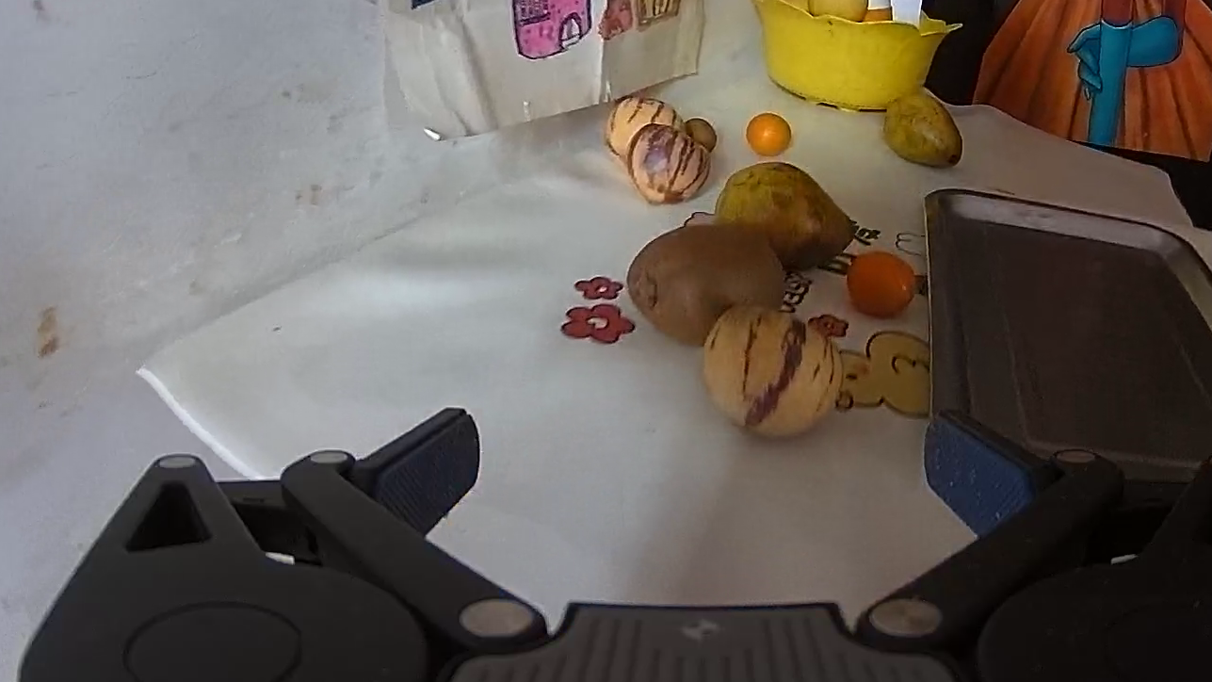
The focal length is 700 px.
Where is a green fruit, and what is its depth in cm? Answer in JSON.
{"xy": [922, 131], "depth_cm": 52.4}
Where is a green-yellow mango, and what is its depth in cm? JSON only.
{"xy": [783, 213], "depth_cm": 33.2}
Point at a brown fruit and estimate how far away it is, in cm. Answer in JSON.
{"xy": [702, 284], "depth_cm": 26.1}
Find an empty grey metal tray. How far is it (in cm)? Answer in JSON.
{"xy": [1073, 319], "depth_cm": 33.4}
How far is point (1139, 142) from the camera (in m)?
1.053
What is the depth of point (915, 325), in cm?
32.0
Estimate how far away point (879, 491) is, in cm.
21.9
